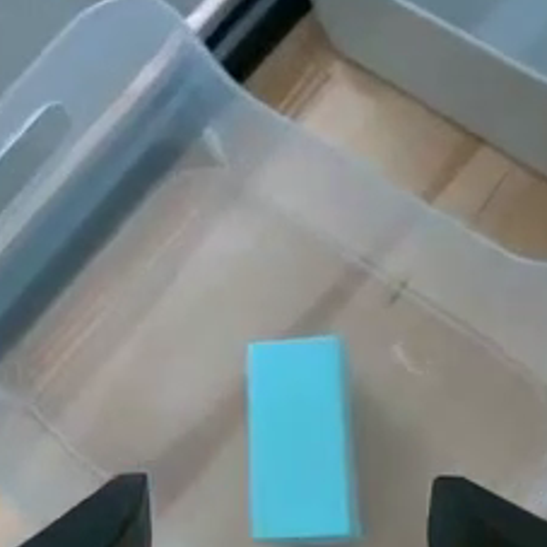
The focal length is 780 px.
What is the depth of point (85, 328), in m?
0.295
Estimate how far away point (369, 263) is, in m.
0.269
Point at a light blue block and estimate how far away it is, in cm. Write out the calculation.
Position in the image: (302, 442)
Opposite edges: (295, 339), (305, 543)
Apparent size = sqrt((305 - 295)^2 + (543 - 339)^2) = 204 px
Actual size ≈ 6.1 cm
Depth = focal length * actual size / apparent size = 780 * 6.1 / 204 = 23.3 cm
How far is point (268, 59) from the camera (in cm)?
31.2
